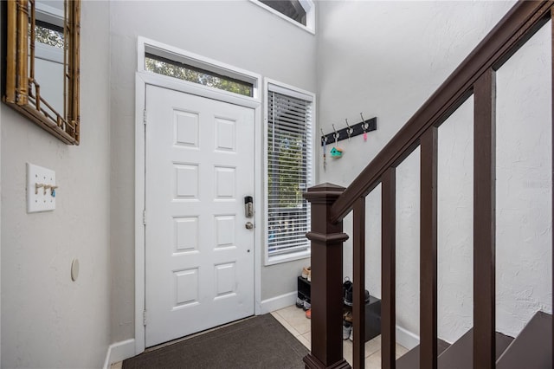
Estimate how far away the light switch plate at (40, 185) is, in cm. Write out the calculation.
Endpoints: (37, 165), (37, 212)
Physical size: about 12.8 cm
Apparent size = 212 - 165 = 47 px
Focal length: about 230 px
Depth = focal length * physical size / apparent size = 230 * 12.8 / 47 = 62.6 cm
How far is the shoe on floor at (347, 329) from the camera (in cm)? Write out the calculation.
Endpoints: (345, 321), (344, 339)
Physical size: about 15.2 cm
Apparent size = sqrt((345 - 344)^2 + (339 - 321)^2) = 18 px
Depth = focal length * physical size / apparent size = 230 * 15.2 / 18 = 194.2 cm
